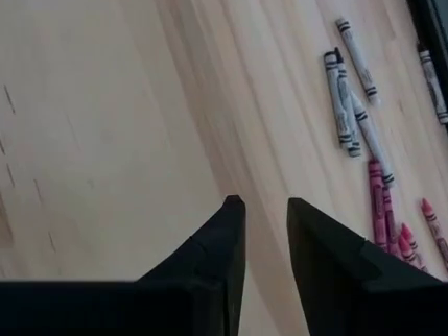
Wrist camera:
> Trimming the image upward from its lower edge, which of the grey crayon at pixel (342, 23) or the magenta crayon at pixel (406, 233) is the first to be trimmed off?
the magenta crayon
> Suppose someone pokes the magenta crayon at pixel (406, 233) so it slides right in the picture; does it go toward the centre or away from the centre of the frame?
away from the centre
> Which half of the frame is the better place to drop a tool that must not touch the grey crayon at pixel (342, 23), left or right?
left
